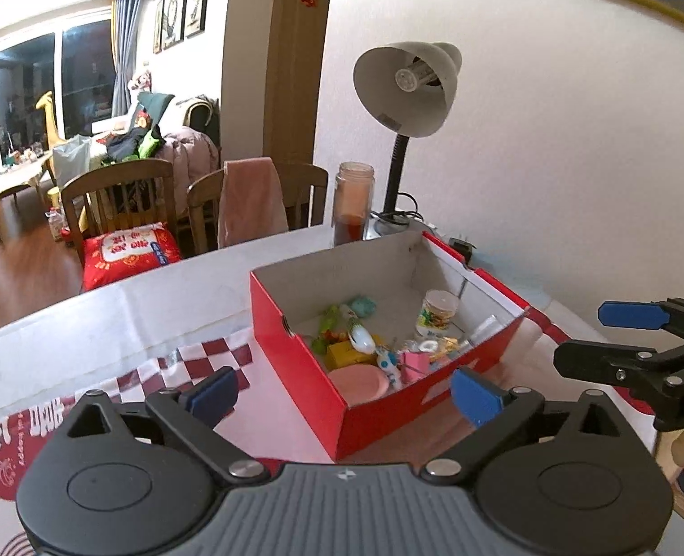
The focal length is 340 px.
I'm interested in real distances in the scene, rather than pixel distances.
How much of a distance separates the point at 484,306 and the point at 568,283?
0.324m

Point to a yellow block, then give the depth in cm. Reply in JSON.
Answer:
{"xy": [345, 352], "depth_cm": 38.3}

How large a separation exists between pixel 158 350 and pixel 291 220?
75.3 centimetres

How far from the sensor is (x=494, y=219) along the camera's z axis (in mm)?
700

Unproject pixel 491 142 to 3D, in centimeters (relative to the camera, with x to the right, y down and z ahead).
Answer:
(32.3, -29.8, 63.9)

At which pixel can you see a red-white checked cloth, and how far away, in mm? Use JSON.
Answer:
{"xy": [196, 363], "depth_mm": 372}

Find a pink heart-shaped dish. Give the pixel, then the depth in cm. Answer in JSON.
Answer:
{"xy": [358, 383], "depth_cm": 35.9}

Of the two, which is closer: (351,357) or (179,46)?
(351,357)

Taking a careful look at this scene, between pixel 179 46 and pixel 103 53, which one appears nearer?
pixel 179 46

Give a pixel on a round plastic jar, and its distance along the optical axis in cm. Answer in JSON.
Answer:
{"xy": [437, 313], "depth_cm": 39.2}

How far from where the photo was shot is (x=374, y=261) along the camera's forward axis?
0.479 metres

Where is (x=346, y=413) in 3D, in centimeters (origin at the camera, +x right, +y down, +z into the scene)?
(0.4, 10.3, 24.1)

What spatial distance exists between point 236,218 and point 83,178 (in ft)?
2.007

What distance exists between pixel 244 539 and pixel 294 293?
15.31 inches

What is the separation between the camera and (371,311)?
0.481 meters

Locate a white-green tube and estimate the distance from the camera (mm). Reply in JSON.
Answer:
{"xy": [358, 333], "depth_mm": 379}

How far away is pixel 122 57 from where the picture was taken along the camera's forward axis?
8.952ft

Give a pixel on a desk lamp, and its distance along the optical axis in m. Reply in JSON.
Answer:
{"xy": [408, 98], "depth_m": 0.413}

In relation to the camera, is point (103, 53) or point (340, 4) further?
point (103, 53)

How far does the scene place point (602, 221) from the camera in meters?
0.493

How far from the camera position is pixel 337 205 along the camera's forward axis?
543 mm

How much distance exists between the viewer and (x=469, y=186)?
724 millimetres

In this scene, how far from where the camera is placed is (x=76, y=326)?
0.390 metres
